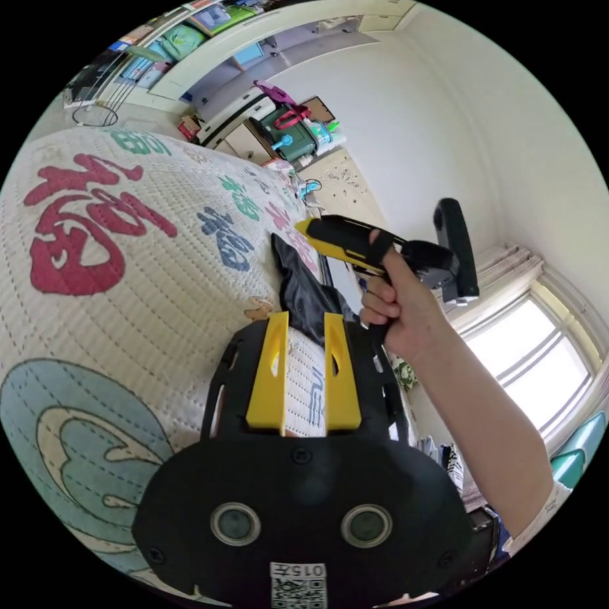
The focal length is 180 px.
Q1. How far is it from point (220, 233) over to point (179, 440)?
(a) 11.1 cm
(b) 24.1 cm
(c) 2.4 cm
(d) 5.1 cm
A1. b

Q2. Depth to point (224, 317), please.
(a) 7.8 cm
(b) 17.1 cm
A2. b

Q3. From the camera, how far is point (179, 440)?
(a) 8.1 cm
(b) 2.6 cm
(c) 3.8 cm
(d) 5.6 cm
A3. a

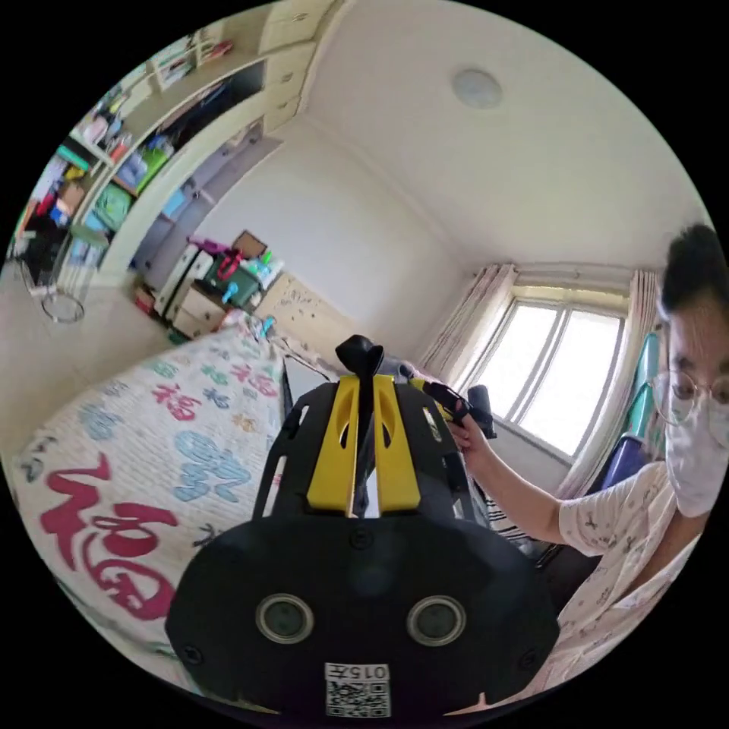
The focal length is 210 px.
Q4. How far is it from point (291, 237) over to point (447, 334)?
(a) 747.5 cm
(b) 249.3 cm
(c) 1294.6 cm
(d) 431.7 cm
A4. b

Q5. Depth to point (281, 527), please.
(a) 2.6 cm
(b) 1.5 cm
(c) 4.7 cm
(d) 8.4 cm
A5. c

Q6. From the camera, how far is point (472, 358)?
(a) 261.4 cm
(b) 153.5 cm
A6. a

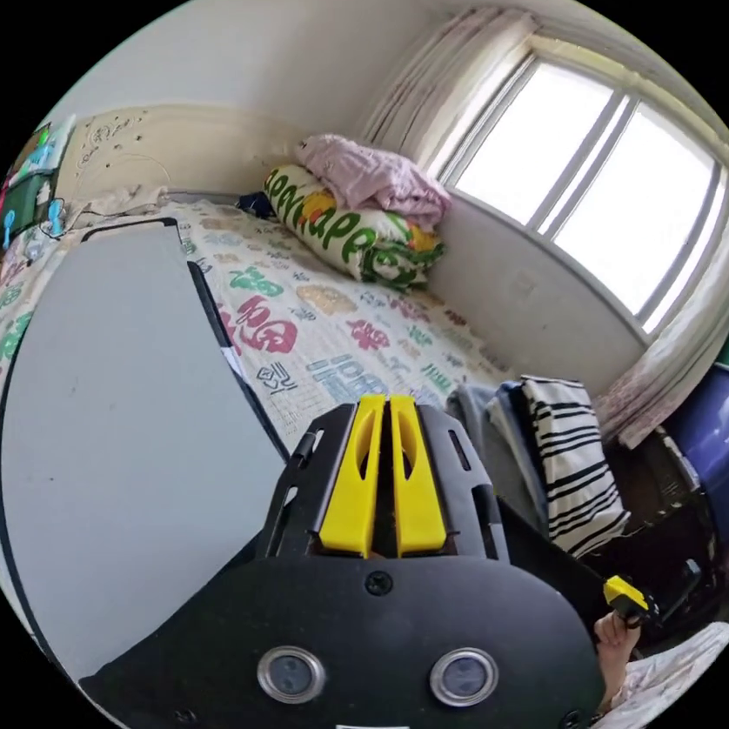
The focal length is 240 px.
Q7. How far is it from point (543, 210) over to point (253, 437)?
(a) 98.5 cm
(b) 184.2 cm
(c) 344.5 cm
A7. b

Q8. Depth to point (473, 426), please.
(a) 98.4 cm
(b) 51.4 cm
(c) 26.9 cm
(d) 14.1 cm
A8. b

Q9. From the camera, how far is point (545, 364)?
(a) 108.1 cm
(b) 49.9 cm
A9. a

